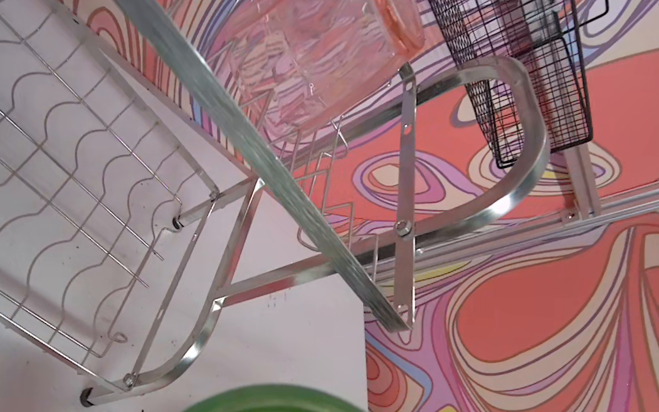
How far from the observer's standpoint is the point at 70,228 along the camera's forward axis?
404 millimetres

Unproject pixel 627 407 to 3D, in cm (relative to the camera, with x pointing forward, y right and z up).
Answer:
(67.0, 44.0, -28.7)

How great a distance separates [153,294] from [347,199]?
1.464 feet

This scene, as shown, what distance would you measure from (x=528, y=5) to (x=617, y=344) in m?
0.519

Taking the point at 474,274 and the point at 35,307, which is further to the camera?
the point at 474,274

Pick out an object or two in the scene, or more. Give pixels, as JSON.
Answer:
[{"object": "silver dish rack", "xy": [518, 156]}, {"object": "clear pinkish ribbed cup", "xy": [321, 31]}]

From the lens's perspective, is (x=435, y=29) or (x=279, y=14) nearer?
(x=279, y=14)

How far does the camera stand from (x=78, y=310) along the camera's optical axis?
0.383 metres

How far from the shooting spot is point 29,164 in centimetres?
38.9

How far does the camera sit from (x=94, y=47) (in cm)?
51.2

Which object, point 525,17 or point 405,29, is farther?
point 525,17

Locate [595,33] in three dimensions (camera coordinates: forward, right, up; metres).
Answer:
(0.604, 0.331, 0.200)

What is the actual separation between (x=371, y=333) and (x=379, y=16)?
0.834m

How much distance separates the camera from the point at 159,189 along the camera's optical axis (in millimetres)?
526

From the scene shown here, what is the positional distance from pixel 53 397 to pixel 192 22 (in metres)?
0.442

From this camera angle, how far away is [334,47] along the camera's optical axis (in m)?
0.232

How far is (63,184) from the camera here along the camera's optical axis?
1.351 feet

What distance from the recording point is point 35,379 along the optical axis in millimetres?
330
